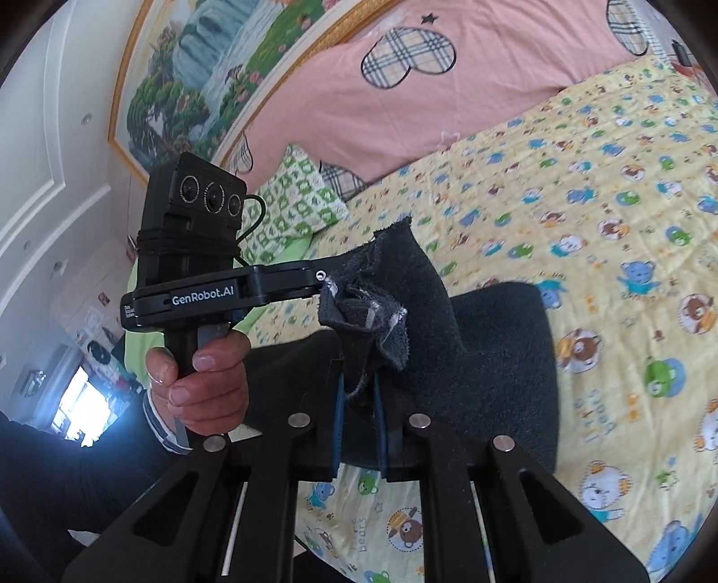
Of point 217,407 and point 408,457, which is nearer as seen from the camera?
point 408,457

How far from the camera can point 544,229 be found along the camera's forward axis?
215 mm

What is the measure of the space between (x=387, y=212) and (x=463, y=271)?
1.018 feet

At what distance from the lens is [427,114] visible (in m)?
0.480

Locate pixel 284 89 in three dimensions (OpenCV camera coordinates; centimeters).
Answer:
(-19.8, -56.9, 58.0)

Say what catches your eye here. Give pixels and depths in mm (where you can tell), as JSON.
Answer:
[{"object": "framed painting", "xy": [251, 50]}, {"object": "dark grey pants", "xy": [489, 359]}, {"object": "green patterned pillow", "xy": [292, 202], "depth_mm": 671}]

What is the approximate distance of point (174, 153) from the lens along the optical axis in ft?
3.530

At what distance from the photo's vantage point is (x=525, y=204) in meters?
0.261

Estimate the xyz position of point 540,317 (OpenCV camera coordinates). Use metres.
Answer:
(0.122, 0.013, 0.156)

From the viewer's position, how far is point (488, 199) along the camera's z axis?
32.5 cm

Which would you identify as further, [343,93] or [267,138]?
[267,138]

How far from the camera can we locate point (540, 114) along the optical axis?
340 millimetres

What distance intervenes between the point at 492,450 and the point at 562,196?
282mm

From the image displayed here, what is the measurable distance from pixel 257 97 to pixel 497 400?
1096 mm

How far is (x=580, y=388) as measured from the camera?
11.6 centimetres

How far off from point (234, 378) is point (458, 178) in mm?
437

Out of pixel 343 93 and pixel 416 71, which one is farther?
pixel 343 93

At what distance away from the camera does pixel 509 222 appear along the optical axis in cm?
26.4
